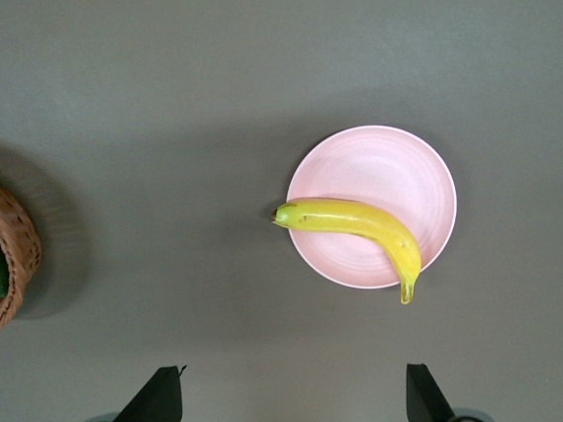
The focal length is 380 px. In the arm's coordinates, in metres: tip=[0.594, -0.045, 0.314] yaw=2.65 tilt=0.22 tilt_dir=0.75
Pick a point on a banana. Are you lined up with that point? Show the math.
Banana: at (332, 215)
Where the gripper would land: (324, 207)
Offset right in the picture ~ 0.010 m
Offset up in the picture ~ -0.010 m
Picture right, in the arm's axes = (cos(yaw), sin(yaw)) = (cos(2.65), sin(2.65)) = (-0.882, 0.472)
Picture up, in the arm's axes = (-sin(yaw), cos(yaw)) = (-0.472, -0.882)
Move = offset right * picture right + offset up * picture up = 0.010 * (-0.882, 0.472) + (-0.010) * (-0.472, -0.882) = (-0.004, 0.014) m
Goal = tip + move = (0.594, -0.045) + (-0.004, 0.014) = (0.590, -0.031) m
Length of the move = sqrt((-0.004)**2 + 0.014**2) = 0.015 m
Lined up (within 0.02 m)? 0.015 < 0.02, so yes
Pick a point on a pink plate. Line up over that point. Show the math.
Pink plate: at (381, 166)
Where the gripper would land: (324, 207)
Offset right in the picture ~ 0.066 m
Offset up in the picture ~ 0.039 m
Picture right, in the arm's axes = (cos(yaw), sin(yaw)) = (cos(2.65), sin(2.65)) = (-0.882, 0.472)
Picture up, in the arm's axes = (-sin(yaw), cos(yaw)) = (-0.472, -0.882)
Move = offset right * picture right + offset up * picture up = 0.066 * (-0.882, 0.472) + 0.039 * (-0.472, -0.882) = (-0.077, -0.003) m
Goal = tip + move = (0.594, -0.045) + (-0.077, -0.003) = (0.517, -0.048) m
Length of the move = sqrt((-0.077)**2 + (-0.003)**2) = 0.077 m
Lined up already (within 0.02 m)? 0.077 >= 0.02, so no
